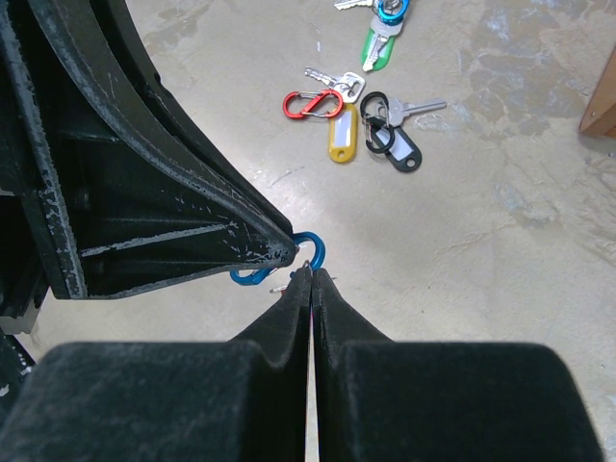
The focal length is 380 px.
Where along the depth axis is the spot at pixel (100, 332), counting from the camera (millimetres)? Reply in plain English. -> The z-distance from the camera to the spot at pixel (100, 332) is 329 millimeters.
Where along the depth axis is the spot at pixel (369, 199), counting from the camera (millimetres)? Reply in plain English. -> The z-distance from the camera to the spot at pixel (369, 199) is 288 millimeters.
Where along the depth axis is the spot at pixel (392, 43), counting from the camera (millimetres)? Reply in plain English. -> The z-distance from the camera to the spot at pixel (392, 43) is 299 millimeters.
